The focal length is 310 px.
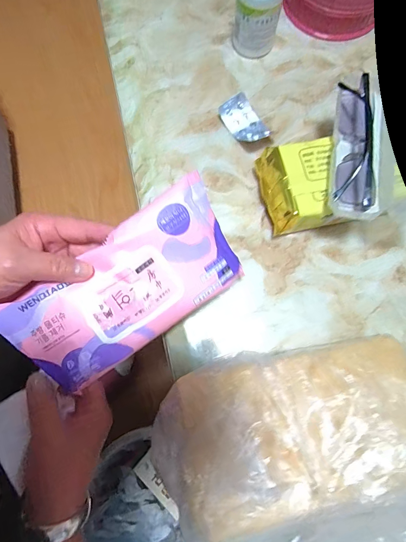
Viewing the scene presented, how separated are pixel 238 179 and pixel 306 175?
0.267ft

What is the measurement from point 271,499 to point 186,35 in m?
0.51

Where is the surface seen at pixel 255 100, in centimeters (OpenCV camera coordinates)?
(6.5, -21.1, 38.4)

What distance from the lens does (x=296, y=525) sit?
22.6cm

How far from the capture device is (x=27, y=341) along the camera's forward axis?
256 millimetres

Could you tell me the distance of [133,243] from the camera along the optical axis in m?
0.26

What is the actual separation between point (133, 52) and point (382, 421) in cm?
48.8

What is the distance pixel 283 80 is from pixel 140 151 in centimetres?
19.9

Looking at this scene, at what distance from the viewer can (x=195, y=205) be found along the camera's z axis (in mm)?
270

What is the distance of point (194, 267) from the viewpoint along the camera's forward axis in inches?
10.81

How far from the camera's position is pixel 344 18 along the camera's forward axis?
1.262ft

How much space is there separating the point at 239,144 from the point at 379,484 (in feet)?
1.12

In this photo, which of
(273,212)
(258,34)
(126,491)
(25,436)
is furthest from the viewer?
(126,491)

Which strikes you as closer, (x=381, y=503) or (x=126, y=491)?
(x=381, y=503)

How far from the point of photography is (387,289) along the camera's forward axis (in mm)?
325

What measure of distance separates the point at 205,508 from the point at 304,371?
0.13 m

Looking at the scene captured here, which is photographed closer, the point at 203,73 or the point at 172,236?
the point at 172,236

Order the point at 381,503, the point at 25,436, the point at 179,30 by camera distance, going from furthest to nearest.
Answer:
1. the point at 179,30
2. the point at 25,436
3. the point at 381,503

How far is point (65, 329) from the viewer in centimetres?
25.3

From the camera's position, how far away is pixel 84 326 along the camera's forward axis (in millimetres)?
256

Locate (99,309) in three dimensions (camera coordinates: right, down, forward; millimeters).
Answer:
(-87, 32, 260)

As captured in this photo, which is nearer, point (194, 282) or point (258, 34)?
point (194, 282)

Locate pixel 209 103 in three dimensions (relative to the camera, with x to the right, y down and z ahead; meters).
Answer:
(0.008, -0.205, 0.380)
